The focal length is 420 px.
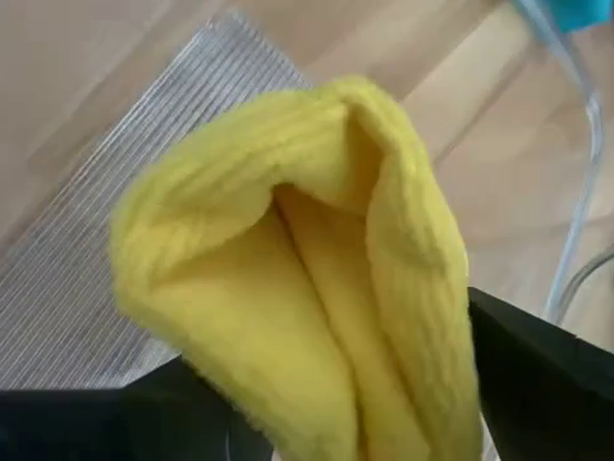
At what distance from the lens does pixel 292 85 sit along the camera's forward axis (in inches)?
7.75

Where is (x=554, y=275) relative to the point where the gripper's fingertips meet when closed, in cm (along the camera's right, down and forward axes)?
(16.5, 1.5, 18.5)

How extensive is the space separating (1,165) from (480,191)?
240 millimetres

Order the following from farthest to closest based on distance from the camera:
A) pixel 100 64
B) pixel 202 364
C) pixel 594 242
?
pixel 594 242, pixel 100 64, pixel 202 364

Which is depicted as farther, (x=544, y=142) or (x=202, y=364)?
(x=544, y=142)

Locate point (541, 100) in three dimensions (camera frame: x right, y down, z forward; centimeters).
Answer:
(17.5, -9.7, 29.5)

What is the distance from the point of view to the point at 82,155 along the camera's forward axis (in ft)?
0.511

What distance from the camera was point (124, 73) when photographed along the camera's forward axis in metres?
0.164

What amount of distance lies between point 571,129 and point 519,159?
7.7cm

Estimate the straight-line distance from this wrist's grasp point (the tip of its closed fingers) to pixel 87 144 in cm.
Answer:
12.1

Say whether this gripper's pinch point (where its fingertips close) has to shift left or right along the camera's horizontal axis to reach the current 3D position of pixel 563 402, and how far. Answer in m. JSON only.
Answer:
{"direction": "right", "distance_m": 0.023}

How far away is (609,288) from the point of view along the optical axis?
330mm

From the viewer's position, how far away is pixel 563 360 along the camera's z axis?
0.065m

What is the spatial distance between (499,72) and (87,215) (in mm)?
262

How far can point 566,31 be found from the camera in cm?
30.1

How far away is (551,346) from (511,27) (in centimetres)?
28.6

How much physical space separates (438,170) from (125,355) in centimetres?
18.5

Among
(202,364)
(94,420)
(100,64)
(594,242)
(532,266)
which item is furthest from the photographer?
(594,242)

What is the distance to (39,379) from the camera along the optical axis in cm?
14.6

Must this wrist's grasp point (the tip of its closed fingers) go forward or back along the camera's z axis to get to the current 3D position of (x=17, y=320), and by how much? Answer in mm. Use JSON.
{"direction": "forward", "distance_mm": 36}

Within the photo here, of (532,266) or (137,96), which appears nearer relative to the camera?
(137,96)

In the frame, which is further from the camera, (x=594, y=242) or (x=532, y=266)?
(x=594, y=242)

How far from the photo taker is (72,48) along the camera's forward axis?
0.156m

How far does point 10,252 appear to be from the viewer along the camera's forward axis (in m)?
0.145

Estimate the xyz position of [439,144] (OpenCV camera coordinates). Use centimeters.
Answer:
(7.9, -5.1, 24.2)

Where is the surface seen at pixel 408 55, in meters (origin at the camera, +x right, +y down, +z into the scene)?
(0.058, -0.100, 0.233)
